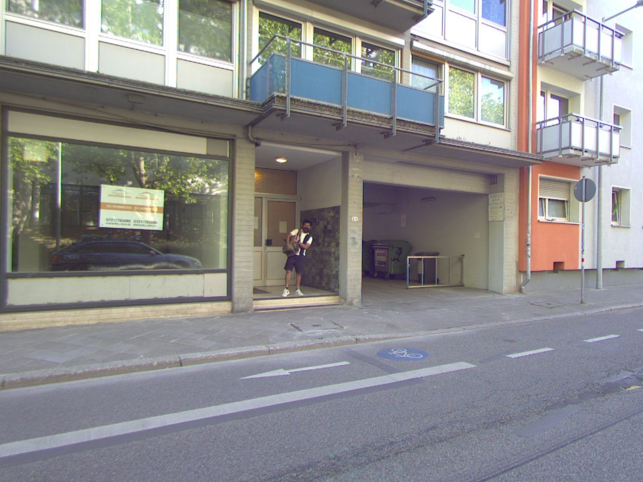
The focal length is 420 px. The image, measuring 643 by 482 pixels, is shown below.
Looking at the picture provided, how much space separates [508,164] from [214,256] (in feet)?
28.4

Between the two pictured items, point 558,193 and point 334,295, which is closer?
point 334,295

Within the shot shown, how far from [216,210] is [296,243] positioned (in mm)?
1814

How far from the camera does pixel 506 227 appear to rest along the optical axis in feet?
39.5

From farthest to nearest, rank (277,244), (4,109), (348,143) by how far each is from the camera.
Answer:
(277,244), (348,143), (4,109)

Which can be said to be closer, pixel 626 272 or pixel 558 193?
pixel 558 193

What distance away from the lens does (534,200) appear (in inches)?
486

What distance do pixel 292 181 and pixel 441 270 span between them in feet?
20.0

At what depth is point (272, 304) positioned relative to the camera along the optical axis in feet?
29.4

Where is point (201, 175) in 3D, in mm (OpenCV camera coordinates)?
(-2853, -1493, 10152)

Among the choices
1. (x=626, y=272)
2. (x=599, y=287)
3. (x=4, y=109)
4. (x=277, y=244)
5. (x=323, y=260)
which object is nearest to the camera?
(x=4, y=109)

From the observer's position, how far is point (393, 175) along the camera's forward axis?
423 inches

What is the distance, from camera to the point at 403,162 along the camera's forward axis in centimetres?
1090

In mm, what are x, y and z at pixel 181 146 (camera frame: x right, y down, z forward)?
(-2583, -1692, 7943)

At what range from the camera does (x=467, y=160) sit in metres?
11.3

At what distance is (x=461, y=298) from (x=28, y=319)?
8.93m

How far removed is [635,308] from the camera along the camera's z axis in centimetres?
983

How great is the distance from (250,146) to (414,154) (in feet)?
13.9

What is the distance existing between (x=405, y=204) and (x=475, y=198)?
3.45 m

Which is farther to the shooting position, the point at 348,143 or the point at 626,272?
the point at 626,272

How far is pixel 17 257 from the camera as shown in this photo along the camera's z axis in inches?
436

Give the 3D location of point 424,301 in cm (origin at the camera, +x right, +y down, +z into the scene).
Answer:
(242, 138, 979)

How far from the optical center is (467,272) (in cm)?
1324
